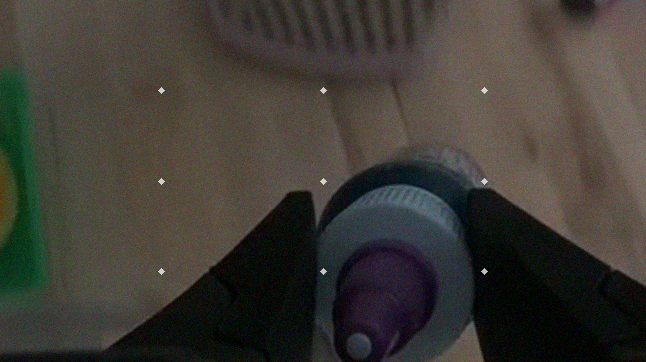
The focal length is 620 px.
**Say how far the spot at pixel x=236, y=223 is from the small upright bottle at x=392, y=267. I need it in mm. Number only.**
288

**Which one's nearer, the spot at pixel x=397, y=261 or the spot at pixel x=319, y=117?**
spot at pixel x=397, y=261

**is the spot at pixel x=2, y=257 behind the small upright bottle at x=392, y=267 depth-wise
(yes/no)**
Yes.

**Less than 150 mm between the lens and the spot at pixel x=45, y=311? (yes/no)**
No.

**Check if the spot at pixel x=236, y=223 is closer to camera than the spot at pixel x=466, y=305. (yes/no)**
No.

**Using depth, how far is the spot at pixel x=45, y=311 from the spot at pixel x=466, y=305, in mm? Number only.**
305

